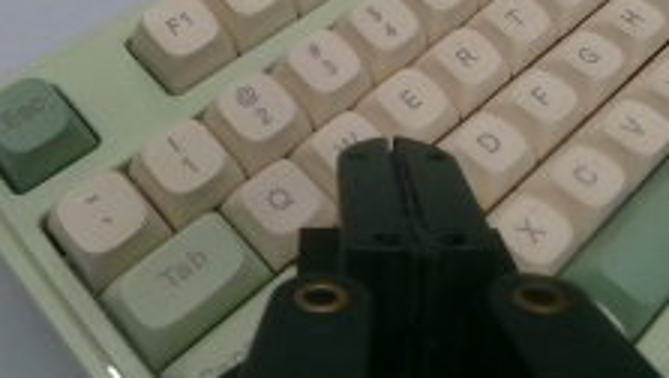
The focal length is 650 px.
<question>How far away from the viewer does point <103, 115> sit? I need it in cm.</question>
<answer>14.0</answer>
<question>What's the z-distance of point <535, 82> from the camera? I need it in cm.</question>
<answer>14.9</answer>
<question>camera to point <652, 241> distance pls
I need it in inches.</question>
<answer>5.2</answer>
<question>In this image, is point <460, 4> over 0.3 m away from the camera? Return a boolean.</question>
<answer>false</answer>
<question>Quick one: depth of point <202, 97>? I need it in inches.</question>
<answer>5.7</answer>
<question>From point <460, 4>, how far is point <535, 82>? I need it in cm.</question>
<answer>2.7</answer>
